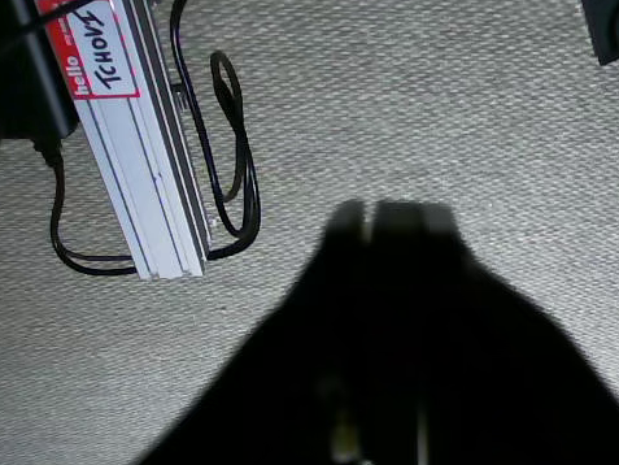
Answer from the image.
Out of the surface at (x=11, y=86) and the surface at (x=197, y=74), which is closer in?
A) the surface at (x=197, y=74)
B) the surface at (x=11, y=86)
B
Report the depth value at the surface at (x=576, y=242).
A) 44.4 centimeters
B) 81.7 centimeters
B
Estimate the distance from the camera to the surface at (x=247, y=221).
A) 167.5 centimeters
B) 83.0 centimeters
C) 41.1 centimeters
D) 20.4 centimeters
B
